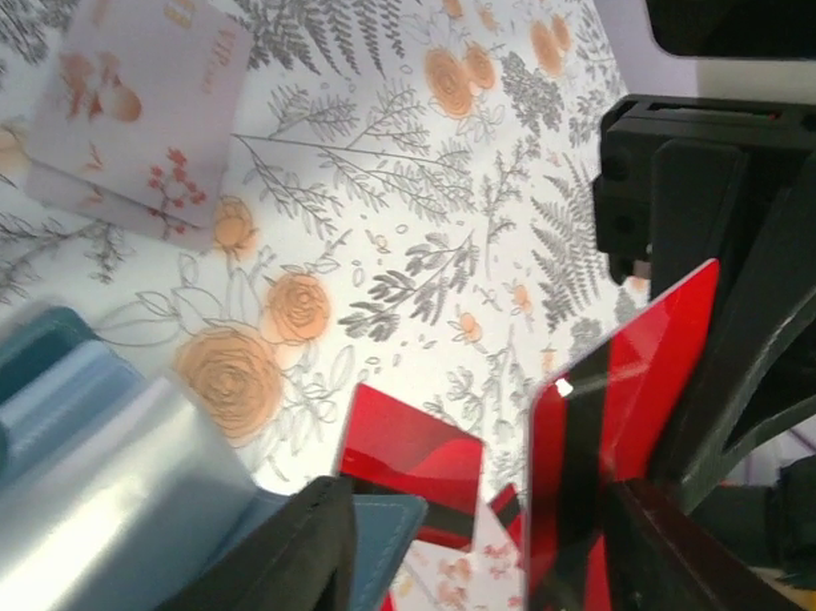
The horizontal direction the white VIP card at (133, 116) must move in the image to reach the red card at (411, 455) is right.
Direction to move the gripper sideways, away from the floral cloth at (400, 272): right.
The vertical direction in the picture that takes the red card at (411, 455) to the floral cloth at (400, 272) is up.
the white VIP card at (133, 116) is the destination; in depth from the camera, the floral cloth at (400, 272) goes closer
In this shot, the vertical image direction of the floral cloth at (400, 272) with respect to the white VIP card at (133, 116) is down.
